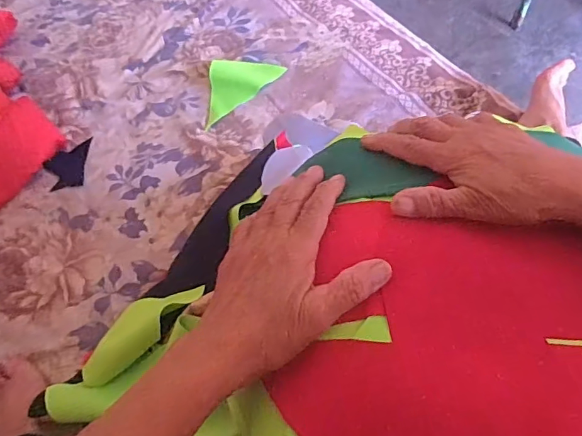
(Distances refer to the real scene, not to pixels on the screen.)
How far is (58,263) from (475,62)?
4.890 feet

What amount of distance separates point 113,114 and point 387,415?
2.486 ft

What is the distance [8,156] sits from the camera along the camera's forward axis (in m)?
0.772

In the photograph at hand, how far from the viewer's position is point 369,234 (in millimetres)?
326

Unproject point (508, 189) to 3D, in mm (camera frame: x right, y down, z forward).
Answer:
(142, -20, 300)

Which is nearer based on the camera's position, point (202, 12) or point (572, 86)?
point (202, 12)

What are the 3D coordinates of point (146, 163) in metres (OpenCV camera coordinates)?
(-0.241, -0.096, 0.802)

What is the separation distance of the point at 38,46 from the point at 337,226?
3.024 feet

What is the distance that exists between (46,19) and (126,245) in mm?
637

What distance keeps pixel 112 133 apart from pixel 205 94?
0.584 ft

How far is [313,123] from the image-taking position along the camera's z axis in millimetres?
802

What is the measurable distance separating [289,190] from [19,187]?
2.002 ft

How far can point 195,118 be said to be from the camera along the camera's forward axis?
33.12 inches

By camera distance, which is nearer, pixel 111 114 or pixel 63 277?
pixel 63 277

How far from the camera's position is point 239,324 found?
0.950ft

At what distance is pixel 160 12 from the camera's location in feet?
3.294

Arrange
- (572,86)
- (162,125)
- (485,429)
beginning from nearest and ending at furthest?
(485,429) → (162,125) → (572,86)

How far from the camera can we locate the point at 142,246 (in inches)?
28.71

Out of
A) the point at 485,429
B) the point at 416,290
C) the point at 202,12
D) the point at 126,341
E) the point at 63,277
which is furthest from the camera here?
the point at 202,12

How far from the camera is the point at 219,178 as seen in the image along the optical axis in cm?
77.0

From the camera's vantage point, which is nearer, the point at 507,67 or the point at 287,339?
the point at 287,339

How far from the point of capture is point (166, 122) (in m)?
0.843

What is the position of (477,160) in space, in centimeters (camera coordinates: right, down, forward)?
(12.9, -4.1, 31.5)
